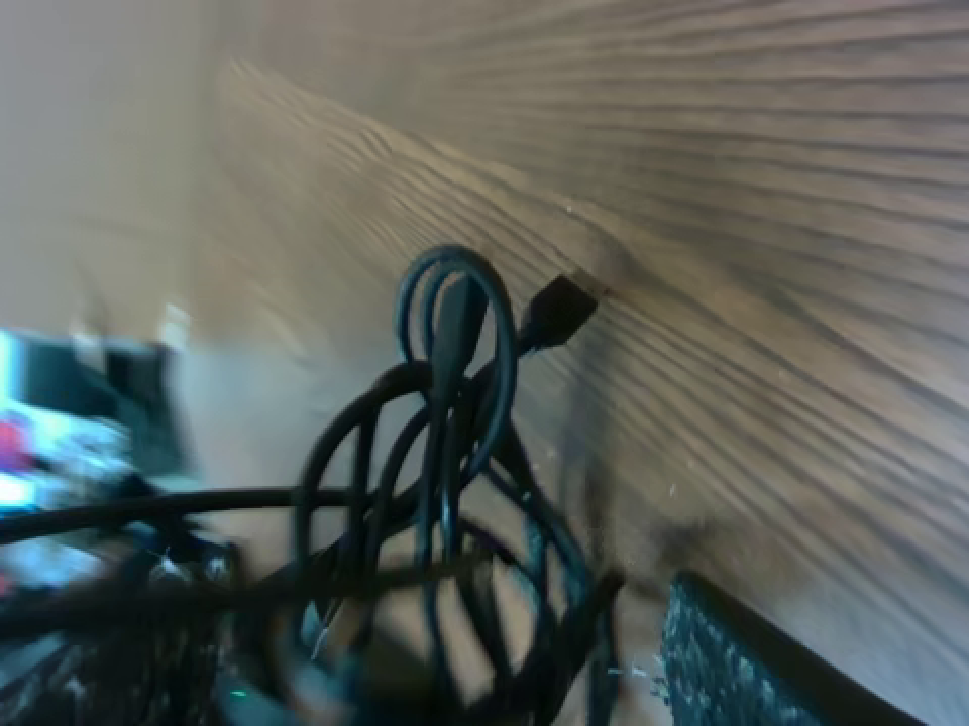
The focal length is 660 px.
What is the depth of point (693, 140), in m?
0.191
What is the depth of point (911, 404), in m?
0.139
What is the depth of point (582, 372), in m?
0.224
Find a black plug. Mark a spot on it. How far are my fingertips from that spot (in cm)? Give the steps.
Where the fingertips would meet: pixel (449, 599), depth: about 9.5 cm
Black plug: pixel (562, 305), depth: about 22.3 cm
Ahead = object depth - fingertip depth = 22.3 - 9.5 = 12.8 cm
Right of the fingertips: about 3.8 cm
Down from the fingertips: about -5.3 cm
Total distance = sqrt(ahead^2 + right^2 + down^2) = sqrt(12.8^2 + 3.8^2 + (-5.3)^2) = 14.4 cm
